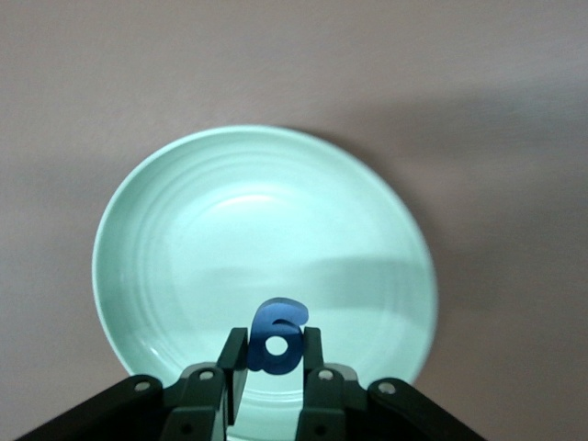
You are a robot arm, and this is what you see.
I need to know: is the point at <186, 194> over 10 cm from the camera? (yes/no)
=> Yes
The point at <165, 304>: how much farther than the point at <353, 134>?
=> Around 3.6 cm
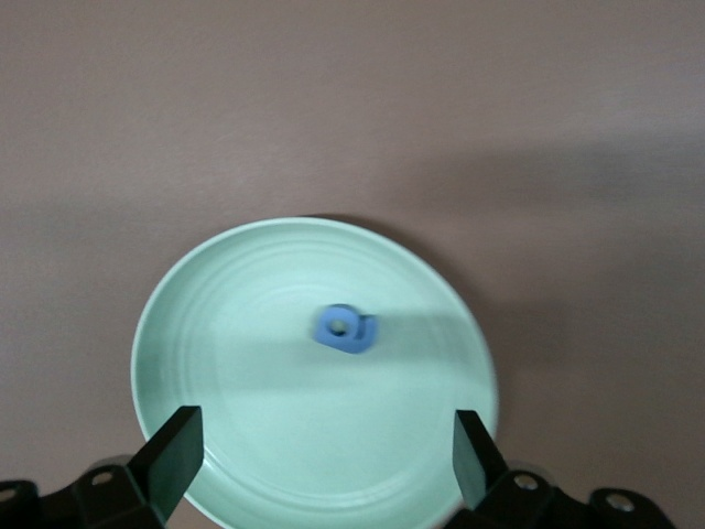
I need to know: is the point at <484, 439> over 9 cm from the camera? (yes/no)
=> Yes
